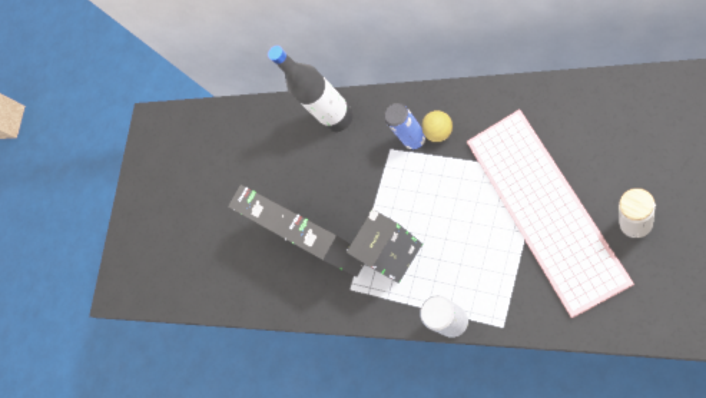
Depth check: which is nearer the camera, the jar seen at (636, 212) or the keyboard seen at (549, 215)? The jar
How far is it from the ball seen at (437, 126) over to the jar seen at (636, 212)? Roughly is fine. 0.5m
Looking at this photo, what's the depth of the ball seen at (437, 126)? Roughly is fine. 1.4m
